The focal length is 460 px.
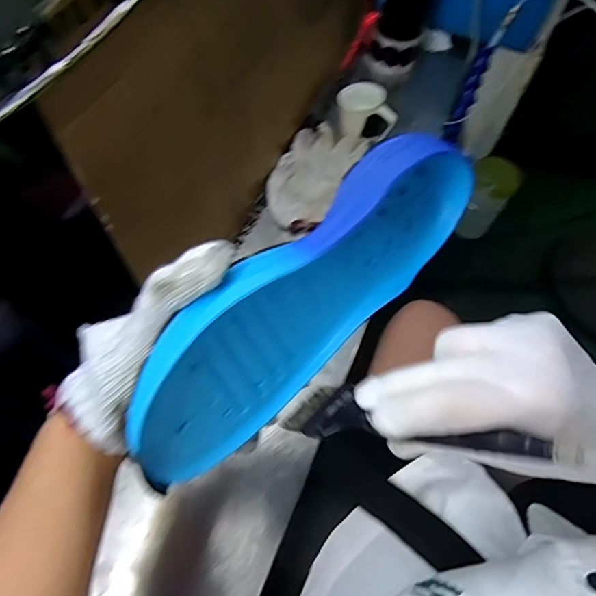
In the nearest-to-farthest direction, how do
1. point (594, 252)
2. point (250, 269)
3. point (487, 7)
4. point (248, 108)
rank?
point (250, 269) → point (248, 108) → point (487, 7) → point (594, 252)

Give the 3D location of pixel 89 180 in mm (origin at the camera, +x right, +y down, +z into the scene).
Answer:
(-153, -85, 335)

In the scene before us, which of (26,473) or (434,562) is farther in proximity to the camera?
(434,562)

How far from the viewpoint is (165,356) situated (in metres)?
0.23

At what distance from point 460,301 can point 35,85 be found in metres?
1.30

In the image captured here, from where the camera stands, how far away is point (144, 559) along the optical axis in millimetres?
447

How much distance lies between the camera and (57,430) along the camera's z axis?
0.26m

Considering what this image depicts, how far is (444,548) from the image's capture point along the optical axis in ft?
1.07

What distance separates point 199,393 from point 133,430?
0.05 meters

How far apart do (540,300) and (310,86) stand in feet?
3.55

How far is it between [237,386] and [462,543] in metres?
0.20

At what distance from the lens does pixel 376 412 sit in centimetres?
24.1

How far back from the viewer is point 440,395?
0.22 meters

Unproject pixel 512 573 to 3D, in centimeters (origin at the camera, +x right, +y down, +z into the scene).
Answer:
(11.2, 14.4, 23.8)

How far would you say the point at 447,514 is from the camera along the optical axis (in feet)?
1.13

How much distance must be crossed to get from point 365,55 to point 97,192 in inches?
23.98

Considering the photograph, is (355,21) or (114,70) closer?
(114,70)

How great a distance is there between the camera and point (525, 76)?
85.5 centimetres

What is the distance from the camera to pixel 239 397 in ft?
0.95

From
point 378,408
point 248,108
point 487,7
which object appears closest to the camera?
point 378,408

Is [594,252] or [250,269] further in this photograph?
[594,252]

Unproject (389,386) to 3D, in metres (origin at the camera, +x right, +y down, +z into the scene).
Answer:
(0.049, 0.048, 0.244)

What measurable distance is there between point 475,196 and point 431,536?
1.939ft
